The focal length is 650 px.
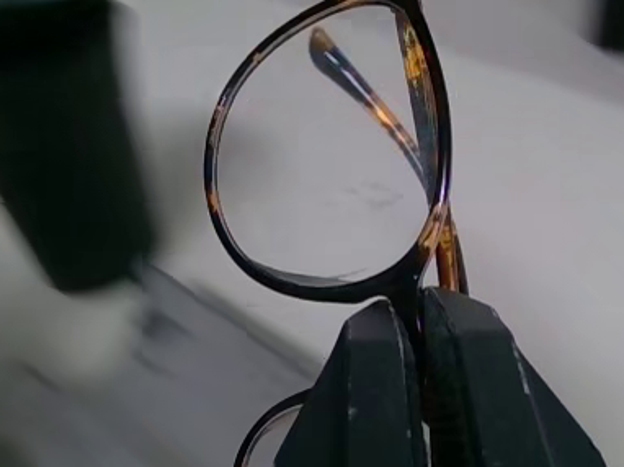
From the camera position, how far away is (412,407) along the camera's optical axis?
0.221ft

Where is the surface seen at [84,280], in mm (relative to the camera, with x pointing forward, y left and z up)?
(291, 101, -21)

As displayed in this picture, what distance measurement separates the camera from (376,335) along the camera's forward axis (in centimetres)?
7.9

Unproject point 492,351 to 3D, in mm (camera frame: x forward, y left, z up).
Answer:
(72, -21, -14)

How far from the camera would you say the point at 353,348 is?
0.250 feet

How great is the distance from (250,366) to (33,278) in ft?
0.432

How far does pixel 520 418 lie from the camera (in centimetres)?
6.4

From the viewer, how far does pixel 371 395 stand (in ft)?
0.222

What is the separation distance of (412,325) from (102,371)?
0.216 m

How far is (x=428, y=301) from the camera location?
3.52 inches

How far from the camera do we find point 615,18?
1.478ft

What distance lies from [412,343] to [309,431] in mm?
26

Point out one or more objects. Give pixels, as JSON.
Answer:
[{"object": "glasses", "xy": [325, 159]}]

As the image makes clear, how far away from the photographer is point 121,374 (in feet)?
0.898
